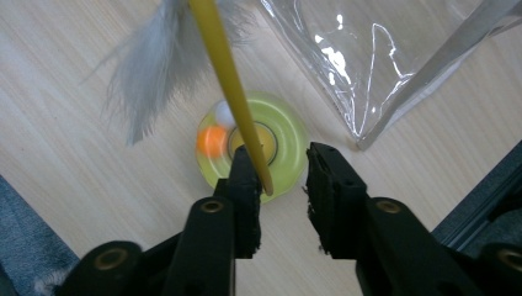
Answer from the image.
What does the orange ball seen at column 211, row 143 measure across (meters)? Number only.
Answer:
0.021
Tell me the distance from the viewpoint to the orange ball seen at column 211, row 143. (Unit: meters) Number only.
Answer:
0.195
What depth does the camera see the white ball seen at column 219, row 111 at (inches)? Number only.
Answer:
7.8
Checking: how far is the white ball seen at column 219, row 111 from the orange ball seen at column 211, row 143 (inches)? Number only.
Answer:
1.0
